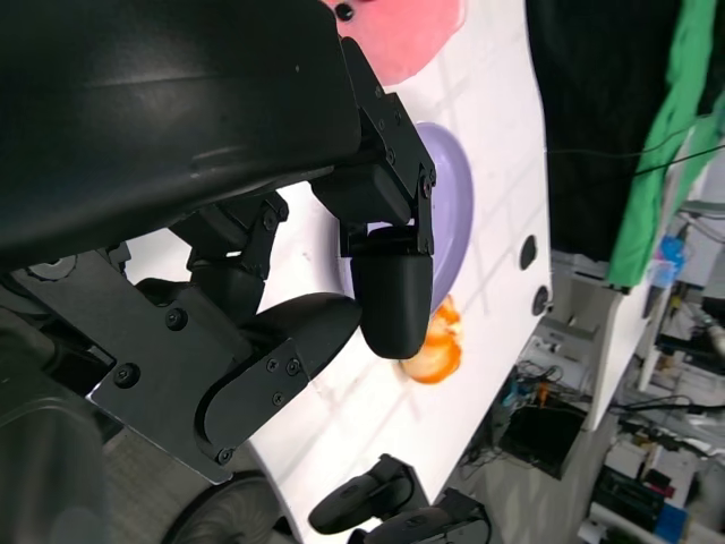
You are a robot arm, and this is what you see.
> At what distance from the camera does the surface at x=308, y=168 appear? Answer in cm.
8.4 centimetres.
> How far away does the surface at x=202, y=334 sit from the point where this was shot? Answer in cm.
8.4 centimetres.
> Which object has the greater depth, the surface at x=403, y=127 or the surface at x=130, y=218?
The surface at x=403, y=127.
> Roughly how far is the surface at x=202, y=334 from the surface at x=480, y=350 in the actual scene? Answer in cm.
60.9 centimetres.
